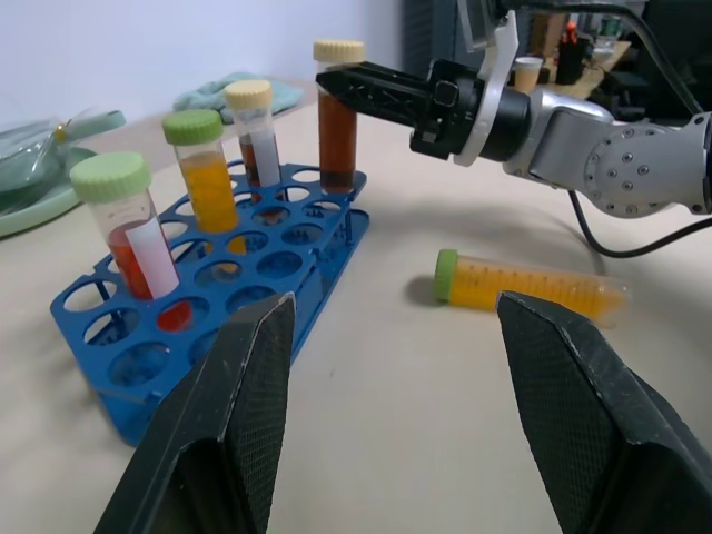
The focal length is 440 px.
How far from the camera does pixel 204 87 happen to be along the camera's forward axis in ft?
2.052

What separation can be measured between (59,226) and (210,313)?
0.277 meters

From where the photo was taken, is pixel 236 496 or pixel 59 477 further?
pixel 59 477

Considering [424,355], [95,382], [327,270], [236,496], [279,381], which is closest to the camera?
[236,496]

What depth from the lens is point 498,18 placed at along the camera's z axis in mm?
251

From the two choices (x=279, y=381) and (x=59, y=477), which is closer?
(x=279, y=381)

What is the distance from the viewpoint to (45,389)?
0.243 metres

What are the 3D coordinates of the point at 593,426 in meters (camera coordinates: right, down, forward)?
(0.035, 0.023, 0.064)

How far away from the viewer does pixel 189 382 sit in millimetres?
68

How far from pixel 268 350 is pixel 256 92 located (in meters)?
0.264

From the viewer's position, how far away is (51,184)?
438mm

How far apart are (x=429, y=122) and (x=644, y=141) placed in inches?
4.94

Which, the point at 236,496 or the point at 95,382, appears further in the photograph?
the point at 95,382

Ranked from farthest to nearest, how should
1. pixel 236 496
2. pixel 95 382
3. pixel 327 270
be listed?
pixel 327 270, pixel 95 382, pixel 236 496

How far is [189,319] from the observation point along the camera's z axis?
23.8 centimetres

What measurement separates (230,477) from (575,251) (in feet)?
1.068

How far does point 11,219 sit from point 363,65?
34.5 cm

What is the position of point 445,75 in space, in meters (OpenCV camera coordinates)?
(0.056, -0.122, 0.270)

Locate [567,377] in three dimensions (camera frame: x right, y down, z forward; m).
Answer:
(0.034, 0.018, 0.070)

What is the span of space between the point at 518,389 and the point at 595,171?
0.224 metres

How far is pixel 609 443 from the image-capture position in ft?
0.198

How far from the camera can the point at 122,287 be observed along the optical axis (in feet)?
0.804

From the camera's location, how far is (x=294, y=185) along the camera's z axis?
0.343 meters
